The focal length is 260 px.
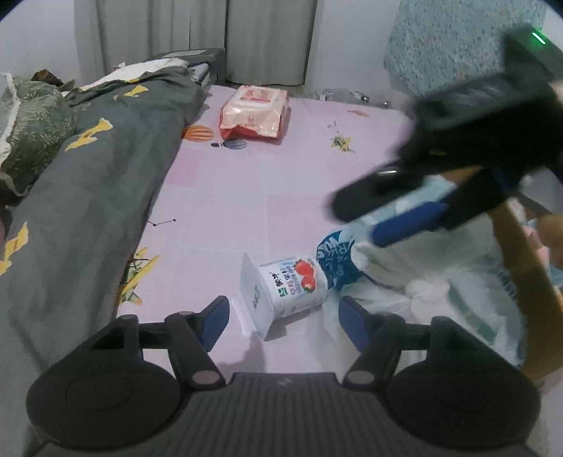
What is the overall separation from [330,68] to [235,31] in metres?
0.84

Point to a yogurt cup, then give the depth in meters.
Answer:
[287,290], 0.198 meters

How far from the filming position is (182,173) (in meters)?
0.34

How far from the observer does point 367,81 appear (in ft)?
5.86

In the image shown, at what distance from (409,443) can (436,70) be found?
1.73 meters

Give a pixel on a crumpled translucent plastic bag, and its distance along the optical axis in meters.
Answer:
[440,281], 0.168 meters

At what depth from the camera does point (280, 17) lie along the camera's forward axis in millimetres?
1535

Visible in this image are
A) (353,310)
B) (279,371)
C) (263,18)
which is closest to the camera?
(353,310)

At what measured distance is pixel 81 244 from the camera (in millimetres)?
197

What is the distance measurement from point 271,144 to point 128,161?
0.24 meters

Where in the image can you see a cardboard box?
(528, 267)

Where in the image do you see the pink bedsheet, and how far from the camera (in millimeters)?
(229,197), 324 millimeters

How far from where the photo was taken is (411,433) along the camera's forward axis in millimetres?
38

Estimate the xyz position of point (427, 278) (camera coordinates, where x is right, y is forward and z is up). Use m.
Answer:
(0.105, 0.174, -0.030)

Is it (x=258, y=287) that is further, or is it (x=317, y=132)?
(x=317, y=132)

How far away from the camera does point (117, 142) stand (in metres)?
0.28

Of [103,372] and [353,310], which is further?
[353,310]

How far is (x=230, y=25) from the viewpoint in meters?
1.58

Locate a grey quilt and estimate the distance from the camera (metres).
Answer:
[88,197], 0.223 metres

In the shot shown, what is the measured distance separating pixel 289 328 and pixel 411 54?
1.90 metres

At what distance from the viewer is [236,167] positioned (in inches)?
14.51

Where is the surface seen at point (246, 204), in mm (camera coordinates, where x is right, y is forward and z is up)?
(-48, 321, 43)
